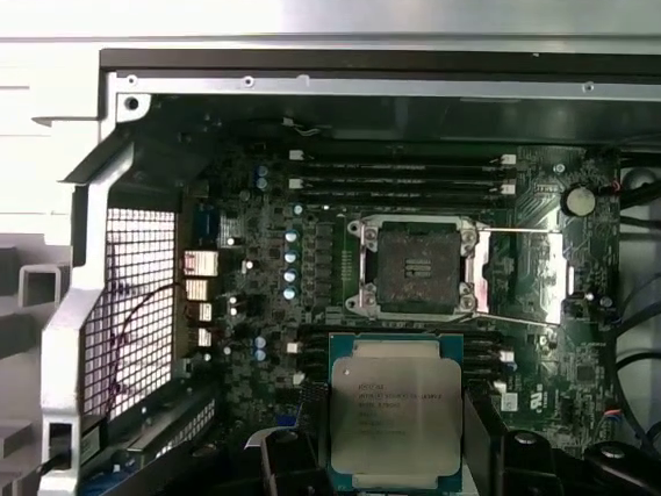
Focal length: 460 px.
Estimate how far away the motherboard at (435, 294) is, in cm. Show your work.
True size ≈ 28.4 cm
Endpoints: (217, 286), (613, 302)
Size in the image = √((613 - 217)² + (302 - 286)²) = 396 px
Distance = focal length × true size / size in the image = 460 × 28.4 / 396 = 33.0 cm
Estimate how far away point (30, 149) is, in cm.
37.1
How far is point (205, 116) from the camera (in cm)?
26.3
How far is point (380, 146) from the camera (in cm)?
33.2
